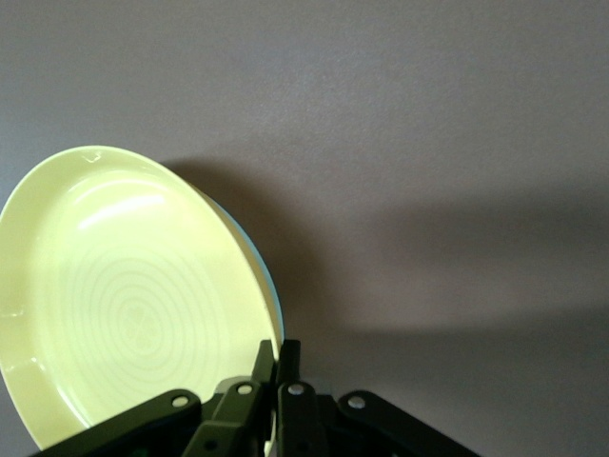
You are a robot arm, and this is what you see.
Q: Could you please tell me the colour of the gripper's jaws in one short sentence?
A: The gripper's jaws are black.
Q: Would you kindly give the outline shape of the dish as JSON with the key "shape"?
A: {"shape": "round"}
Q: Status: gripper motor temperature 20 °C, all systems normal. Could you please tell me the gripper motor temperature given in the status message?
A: It is 20 °C.
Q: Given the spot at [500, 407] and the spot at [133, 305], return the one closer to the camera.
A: The spot at [500, 407].
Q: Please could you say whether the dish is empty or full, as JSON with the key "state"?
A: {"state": "empty"}
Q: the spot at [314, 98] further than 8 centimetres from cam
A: Yep.
